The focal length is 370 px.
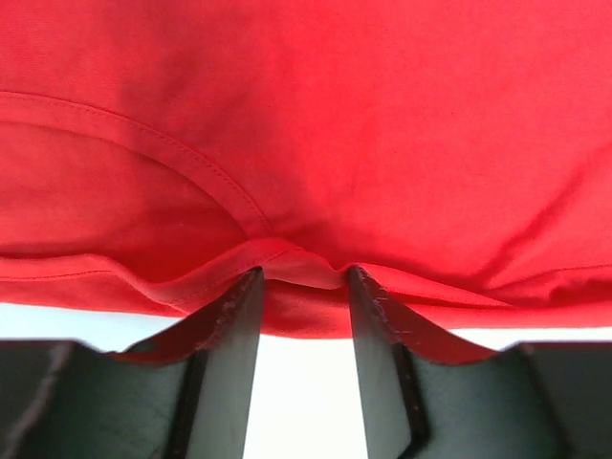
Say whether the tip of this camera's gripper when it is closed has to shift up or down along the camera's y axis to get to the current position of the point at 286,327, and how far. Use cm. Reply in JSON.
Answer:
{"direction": "down", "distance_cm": 2.5}

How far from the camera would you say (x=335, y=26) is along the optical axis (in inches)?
4.94

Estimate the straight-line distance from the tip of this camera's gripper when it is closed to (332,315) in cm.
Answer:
2.7

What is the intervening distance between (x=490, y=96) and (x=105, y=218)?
0.156 metres

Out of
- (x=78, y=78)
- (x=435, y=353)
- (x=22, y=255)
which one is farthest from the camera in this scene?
(x=22, y=255)

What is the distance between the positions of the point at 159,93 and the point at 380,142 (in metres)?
0.080

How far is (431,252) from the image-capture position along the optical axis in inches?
6.53

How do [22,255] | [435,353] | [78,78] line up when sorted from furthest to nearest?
[22,255], [78,78], [435,353]

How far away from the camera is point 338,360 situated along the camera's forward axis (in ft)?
0.602

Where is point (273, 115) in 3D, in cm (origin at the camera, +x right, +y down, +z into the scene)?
(-1.3, -4.2, 13.2)

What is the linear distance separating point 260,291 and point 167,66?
0.082 meters

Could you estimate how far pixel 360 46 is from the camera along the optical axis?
129 millimetres

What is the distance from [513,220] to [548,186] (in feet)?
0.066

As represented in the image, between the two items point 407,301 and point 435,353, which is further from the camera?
point 407,301

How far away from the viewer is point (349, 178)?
0.478 feet

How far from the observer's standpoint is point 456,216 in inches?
6.25

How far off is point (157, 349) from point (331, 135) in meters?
0.096

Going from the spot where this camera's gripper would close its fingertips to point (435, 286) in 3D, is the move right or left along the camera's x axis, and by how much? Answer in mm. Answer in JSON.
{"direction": "right", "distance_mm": 59}

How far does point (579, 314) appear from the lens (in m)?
0.184

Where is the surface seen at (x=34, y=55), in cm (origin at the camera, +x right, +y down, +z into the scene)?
(-8.5, -5.4, 11.4)

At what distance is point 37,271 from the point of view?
5.70 inches

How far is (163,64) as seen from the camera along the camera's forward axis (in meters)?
0.120

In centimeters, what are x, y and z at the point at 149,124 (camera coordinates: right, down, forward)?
(-5.5, -3.7, 12.8)

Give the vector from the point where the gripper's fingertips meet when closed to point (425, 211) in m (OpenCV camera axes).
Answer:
(0.050, -0.026, 0.006)

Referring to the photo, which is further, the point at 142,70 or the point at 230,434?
the point at 142,70

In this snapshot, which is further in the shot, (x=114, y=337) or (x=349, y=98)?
(x=114, y=337)
